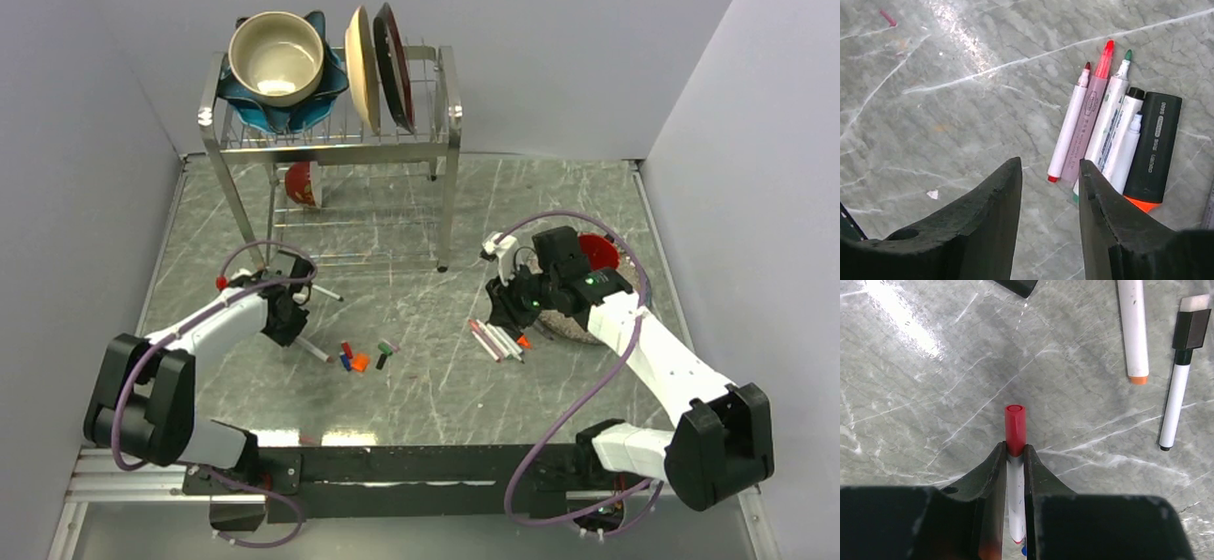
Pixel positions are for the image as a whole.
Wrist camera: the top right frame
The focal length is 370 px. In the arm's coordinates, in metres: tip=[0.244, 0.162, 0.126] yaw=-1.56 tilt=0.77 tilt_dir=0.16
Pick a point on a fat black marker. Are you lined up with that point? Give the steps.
Fat black marker: pixel (1152, 146)
Where the gripper would land if lowered vertically: (1077, 130)
Gap right in the picture ≈ 0.051 m
Gap up in the picture ≈ -0.009 m
Picture right, in the arm's axes = (cos(yaw), sin(yaw)) = (cos(-1.56), sin(-1.56)) = (0.011, -1.000)
Picture up, in the arm's axes = (-sin(yaw), cos(yaw)) = (1.000, 0.011)
Move = gap right * picture right + gap up * picture up = 0.051 * (0.011, -1.000) + (-0.009) * (1.000, 0.011) = (-0.008, -0.051) m
Goal = tip + move = (0.244, 0.162) + (-0.008, -0.051) = (0.236, 0.111) m
Length of the move = sqrt((-0.008)^2 + (-0.051)^2) = 0.052 m
Lined up (within 0.02 m)? 0.052 >= 0.02, so no
